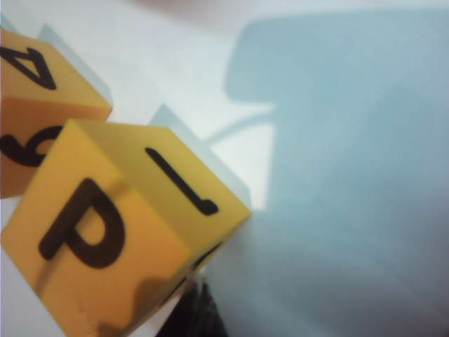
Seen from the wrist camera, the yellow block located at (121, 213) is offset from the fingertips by 2 centimetres left.
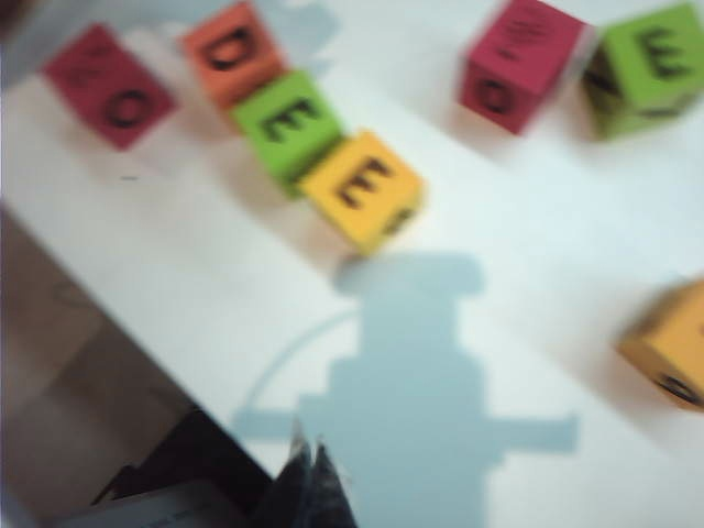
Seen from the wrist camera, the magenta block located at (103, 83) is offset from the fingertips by 15 centimetres left.
